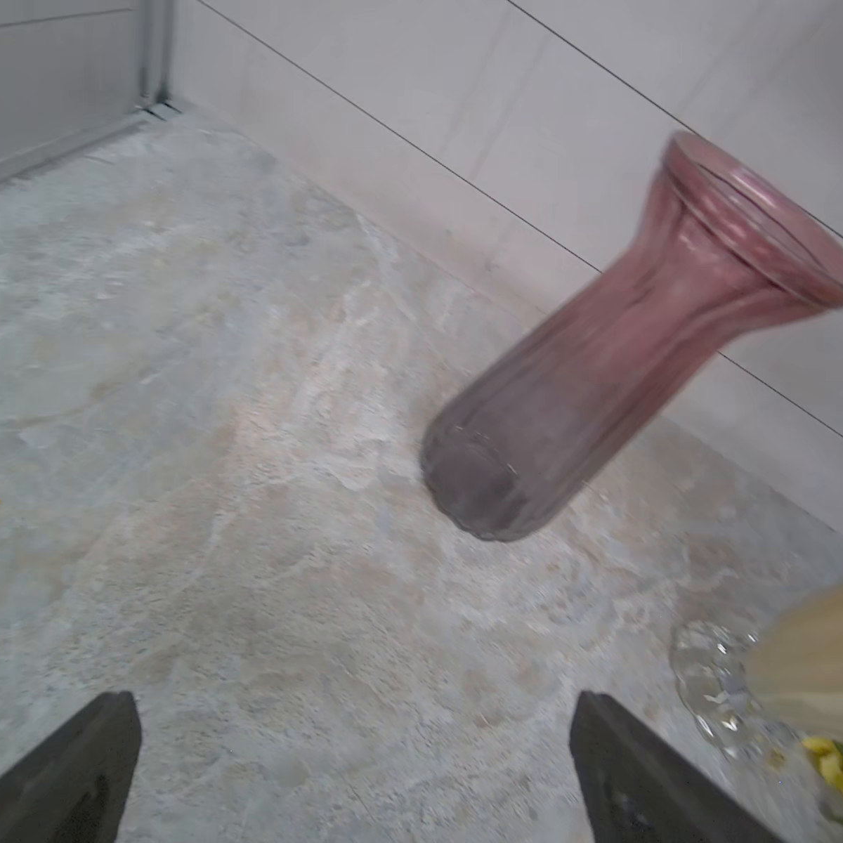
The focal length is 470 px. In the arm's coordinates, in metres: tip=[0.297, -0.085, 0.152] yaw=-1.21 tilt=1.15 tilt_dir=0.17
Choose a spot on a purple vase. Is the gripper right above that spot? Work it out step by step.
Purple vase: at (728, 265)
Spot straight below the gripper: (226, 766)
Error right in the picture ~ 0.128 m
Error up in the picture ~ 0.139 m
Picture right, in the arm's axes = (cos(yaw), sin(yaw)) = (cos(-1.21), sin(-1.21)) = (0.353, -0.936)
Picture up, in the arm's axes = (-sin(yaw), cos(yaw)) = (0.936, 0.353)
Move = error right * picture right + error up * picture up = 0.128 * (0.353, -0.936) + 0.139 * (0.936, 0.353) = (0.175, -0.071) m
Target = tip + move = (0.297, -0.085) + (0.175, -0.071) = (0.472, -0.156) m
Length of the move = sqrt(0.175**2 + (-0.071)**2) = 0.189 m
Lined up (within 0.02 m)? 0.189 >= 0.02, so no
